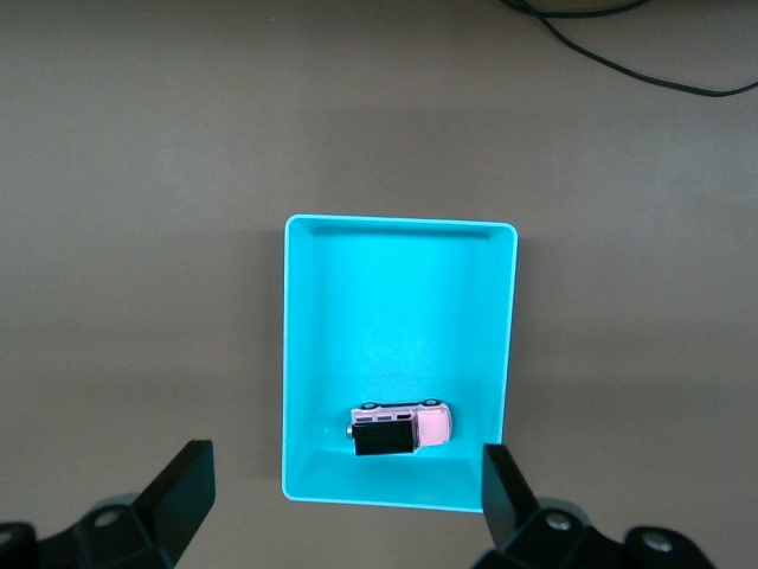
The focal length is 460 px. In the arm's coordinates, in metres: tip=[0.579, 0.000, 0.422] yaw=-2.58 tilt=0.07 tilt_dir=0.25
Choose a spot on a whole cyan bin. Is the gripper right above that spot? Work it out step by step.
Whole cyan bin: at (398, 305)
Going straight down, the gripper lands at: (392, 302)
Offset right in the picture ≈ 0.008 m
Offset up in the picture ≈ -0.004 m
Picture right, in the arm's axes = (cos(yaw), sin(yaw)) = (cos(-2.58), sin(-2.58)) = (-0.846, -0.533)
Picture up, in the arm's axes = (-sin(yaw), cos(yaw)) = (0.533, -0.846)
Move = offset right × picture right + offset up × picture up = 0.008 × (-0.846, -0.533) + (-0.004) × (0.533, -0.846) = (-0.009, -0.001) m
Target = tip + move = (0.579, 0.000) + (-0.009, -0.001) = (0.570, -0.001) m
Length of the move = √((-0.009)² + (-0.001)²) = 0.009 m
Lined up (within 0.02 m)? 0.009 < 0.02, so yes
